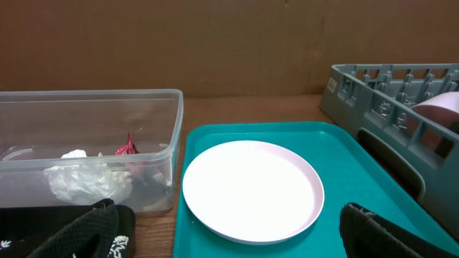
1. distance left right from fingers to the white tissue wad seen at (83, 183) in millimetres? Tell me briefly.
Estimate: 154 mm to the left.
2. would 63 mm of forward travel leave the gripper short of the white tissue wad seen at (83, 183)
yep
3. From the wrist camera view, how far is the plate seen at (254, 196) from the fingertips in millimetres? Tell me briefly.
My estimate: 226 mm.
